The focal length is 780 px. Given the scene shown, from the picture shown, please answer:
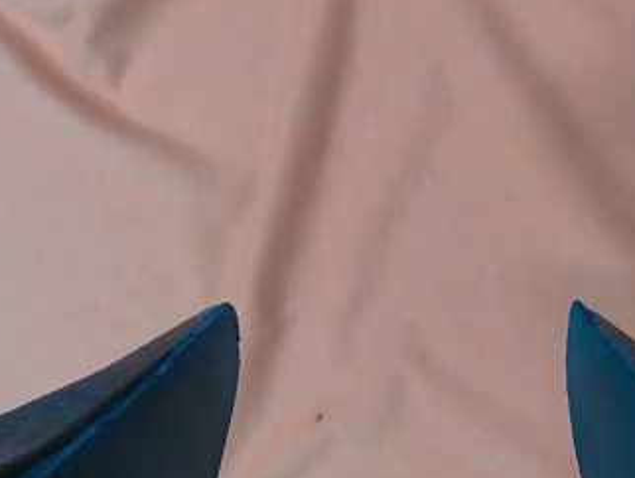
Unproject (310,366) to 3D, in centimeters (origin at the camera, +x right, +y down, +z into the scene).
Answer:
(-0.2, 4.5, 27.9)

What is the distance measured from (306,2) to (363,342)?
0.372 feet

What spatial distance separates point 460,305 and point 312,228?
0.189 ft

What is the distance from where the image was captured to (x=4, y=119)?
0.336 m

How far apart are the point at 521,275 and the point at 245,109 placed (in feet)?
0.362

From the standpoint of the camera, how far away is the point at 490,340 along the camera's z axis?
240 mm

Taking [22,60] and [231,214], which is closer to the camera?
[231,214]

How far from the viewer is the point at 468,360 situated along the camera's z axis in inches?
9.66

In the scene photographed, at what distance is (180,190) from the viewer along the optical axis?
0.294 metres

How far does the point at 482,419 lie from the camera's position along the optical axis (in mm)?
247

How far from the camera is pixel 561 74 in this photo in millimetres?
212

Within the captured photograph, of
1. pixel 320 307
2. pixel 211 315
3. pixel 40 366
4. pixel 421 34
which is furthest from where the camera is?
pixel 40 366

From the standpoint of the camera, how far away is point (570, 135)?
0.214 m

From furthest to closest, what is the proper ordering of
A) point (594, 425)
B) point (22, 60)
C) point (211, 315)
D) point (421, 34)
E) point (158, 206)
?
point (22, 60) > point (158, 206) > point (421, 34) > point (211, 315) > point (594, 425)

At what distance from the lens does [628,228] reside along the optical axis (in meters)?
0.210

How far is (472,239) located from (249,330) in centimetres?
9.5

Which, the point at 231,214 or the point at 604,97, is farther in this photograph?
the point at 231,214

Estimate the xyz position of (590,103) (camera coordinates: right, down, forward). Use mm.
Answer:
(76, -38, 209)

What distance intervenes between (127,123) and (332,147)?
0.089m

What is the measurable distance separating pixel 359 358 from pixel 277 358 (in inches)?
1.35

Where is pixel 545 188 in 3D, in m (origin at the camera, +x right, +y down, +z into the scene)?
(0.067, -0.015, 0.221)

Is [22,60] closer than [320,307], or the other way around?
[320,307]

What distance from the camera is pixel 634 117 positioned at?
204mm
